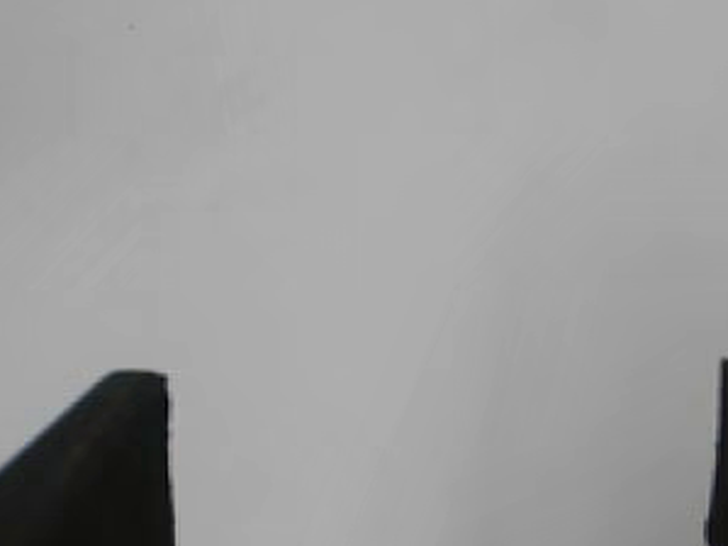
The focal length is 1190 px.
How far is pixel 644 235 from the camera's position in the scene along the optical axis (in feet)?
1.34

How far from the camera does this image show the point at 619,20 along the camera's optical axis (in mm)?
464

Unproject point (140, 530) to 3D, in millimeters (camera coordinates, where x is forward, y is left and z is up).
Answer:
(111, 20, -23)

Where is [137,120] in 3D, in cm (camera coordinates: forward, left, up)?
(45.4, 8.4, 5.7)

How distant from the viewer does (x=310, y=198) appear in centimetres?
42.9

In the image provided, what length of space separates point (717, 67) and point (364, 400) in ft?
0.63

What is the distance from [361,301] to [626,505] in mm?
110

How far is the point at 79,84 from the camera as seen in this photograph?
1.527 feet

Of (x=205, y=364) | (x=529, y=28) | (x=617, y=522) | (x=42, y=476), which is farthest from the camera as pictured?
(x=529, y=28)

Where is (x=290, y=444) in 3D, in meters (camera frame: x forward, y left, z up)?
(0.378, 0.022, -0.053)

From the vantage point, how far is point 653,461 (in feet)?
1.20

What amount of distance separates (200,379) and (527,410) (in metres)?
0.10

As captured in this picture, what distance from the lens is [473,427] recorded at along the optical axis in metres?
0.38

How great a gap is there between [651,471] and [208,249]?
167mm

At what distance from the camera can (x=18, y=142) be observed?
1.483 feet

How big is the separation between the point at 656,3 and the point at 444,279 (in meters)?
0.15

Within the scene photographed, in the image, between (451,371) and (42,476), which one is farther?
(451,371)

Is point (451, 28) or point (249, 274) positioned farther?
point (451, 28)

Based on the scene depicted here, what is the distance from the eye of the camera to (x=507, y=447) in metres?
0.37

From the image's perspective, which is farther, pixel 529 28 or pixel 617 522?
pixel 529 28

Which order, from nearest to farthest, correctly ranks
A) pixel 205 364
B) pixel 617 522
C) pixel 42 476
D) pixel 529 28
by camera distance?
pixel 42 476
pixel 617 522
pixel 205 364
pixel 529 28

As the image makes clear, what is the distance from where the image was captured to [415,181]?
429 millimetres

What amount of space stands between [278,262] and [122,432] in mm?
310
